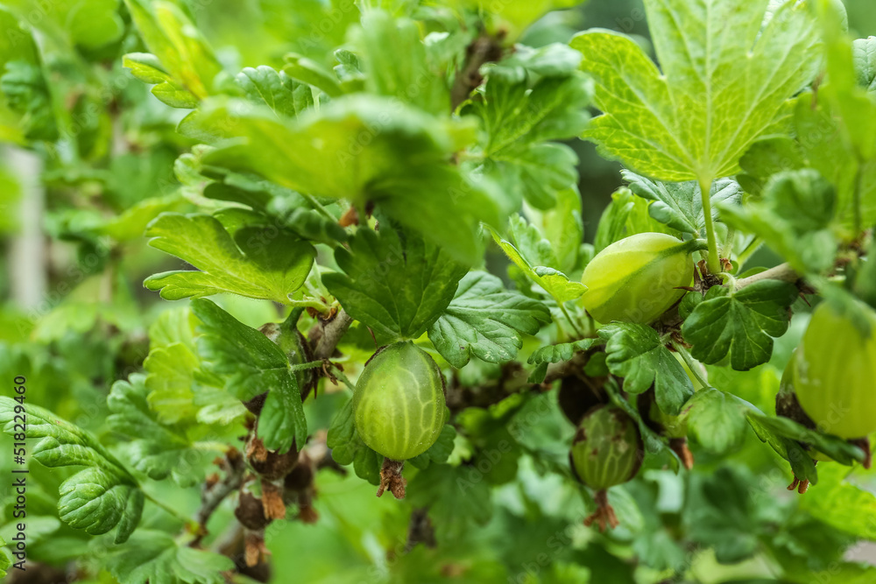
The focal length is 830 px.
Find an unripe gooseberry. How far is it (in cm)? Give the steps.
Location: (399, 402)
Edges: (395, 460), (404, 341)
Apparent size = sqrt((404 - 395)**2 + (460 - 341)**2) = 119 px
Actual size ~ 1.9 cm
Depth = focal length * actual size / apparent size = 830 * 1.9 / 119 = 13.3 cm
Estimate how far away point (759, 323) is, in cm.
13.3
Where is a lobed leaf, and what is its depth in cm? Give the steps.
Location: (485, 321)
Edges: (429, 339), (542, 304)
Apparent size = sqrt((542 - 429)**2 + (339 - 304)**2) = 118 px
Actual size ~ 2.0 cm
Depth = focal length * actual size / apparent size = 830 * 2.0 / 118 = 14.1 cm
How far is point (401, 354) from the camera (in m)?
0.135
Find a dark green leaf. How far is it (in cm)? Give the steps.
Location: (228, 258)
Edges: (149, 242), (310, 267)
Apparent size = sqrt((310 - 149)**2 + (267 - 242)**2) = 163 px
Actual size ~ 2.6 cm
Depth = focal length * actual size / apparent size = 830 * 2.6 / 163 = 13.2 cm
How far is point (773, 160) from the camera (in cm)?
12.8
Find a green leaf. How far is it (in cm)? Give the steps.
Location: (363, 163)
Edges: (187, 118), (502, 202)
Apparent size = sqrt((502 - 187)**2 + (202 - 118)**2) = 326 px
Actual size ~ 4.2 cm
Depth = focal length * actual size / apparent size = 830 * 4.2 / 326 = 10.7 cm
